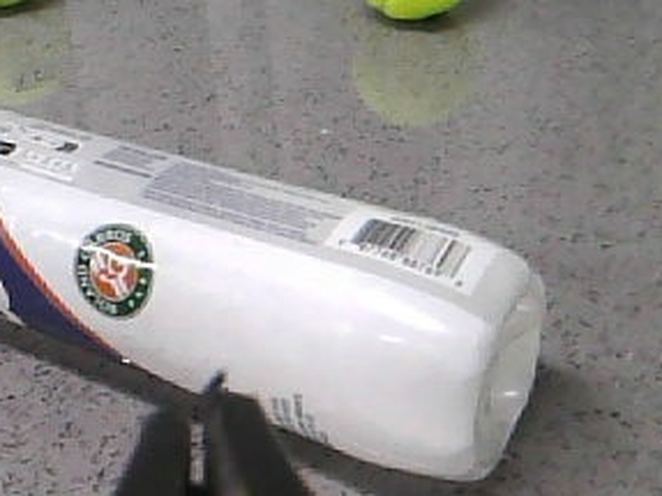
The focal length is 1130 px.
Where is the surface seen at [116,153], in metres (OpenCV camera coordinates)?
(-0.071, -0.031, 0.374)

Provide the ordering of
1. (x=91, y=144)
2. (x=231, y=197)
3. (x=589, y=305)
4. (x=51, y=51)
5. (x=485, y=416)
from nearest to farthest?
(x=485, y=416) → (x=231, y=197) → (x=91, y=144) → (x=589, y=305) → (x=51, y=51)

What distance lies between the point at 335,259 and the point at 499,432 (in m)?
0.07

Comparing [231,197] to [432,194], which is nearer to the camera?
[231,197]

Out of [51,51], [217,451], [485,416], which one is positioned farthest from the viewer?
[51,51]

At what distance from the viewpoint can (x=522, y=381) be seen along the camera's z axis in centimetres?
34.2

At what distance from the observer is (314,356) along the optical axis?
322 mm

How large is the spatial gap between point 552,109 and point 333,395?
0.853 ft

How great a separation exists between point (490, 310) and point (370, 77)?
0.28 meters

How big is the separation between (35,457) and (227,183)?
0.11 m

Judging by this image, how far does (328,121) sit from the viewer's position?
21.08 inches

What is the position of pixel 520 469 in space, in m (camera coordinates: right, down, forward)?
(0.056, 0.066, 0.358)

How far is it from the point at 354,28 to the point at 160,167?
27.7 centimetres

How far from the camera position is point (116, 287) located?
13.72 inches

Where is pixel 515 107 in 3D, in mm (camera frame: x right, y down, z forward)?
(85, -66, 541)

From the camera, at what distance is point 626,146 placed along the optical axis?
0.51 m

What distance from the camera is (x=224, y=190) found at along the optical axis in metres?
0.35

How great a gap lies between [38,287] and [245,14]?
0.31 meters

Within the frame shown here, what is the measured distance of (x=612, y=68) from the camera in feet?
1.87

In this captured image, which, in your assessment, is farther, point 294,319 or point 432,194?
point 432,194

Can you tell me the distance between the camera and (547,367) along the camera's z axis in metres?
0.39

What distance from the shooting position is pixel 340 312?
0.32 meters

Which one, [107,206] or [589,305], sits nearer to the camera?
[107,206]
